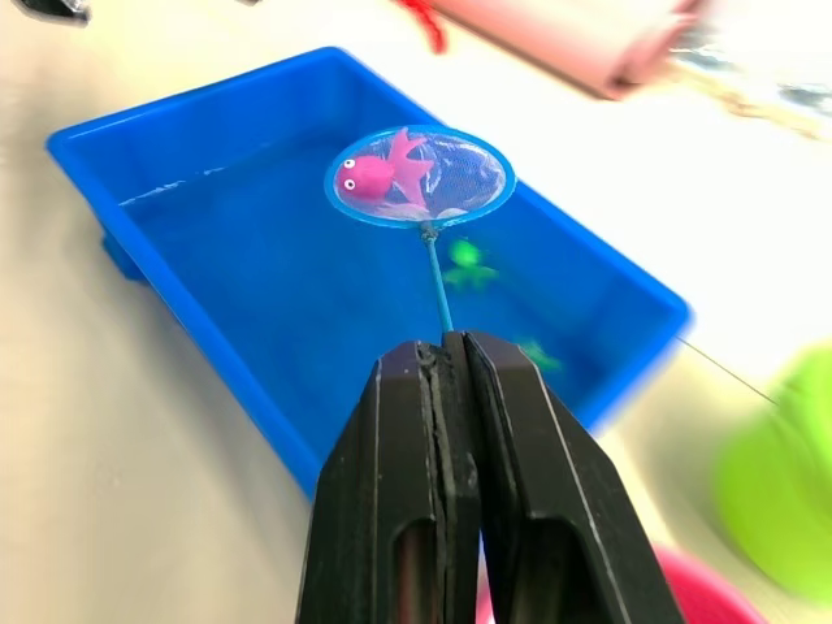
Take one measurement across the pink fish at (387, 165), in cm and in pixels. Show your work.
Physical span ≈ 3.6 cm
Opposite edges: (343, 162), (429, 168)
Apparent span = √((429 − 343)² + (168 − 162)²) = 86 px
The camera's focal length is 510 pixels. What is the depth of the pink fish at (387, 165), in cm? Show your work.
Distance = focal length × physical span / apparent span = 510 × 3.6 / 86 = 21.3 cm
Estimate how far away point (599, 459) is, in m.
0.06
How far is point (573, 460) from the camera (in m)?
0.06
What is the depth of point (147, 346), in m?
0.28
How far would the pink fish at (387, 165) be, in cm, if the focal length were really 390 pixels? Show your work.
Distance = focal length × physical span / apparent span = 390 × 3.6 / 86 = 16.3 cm
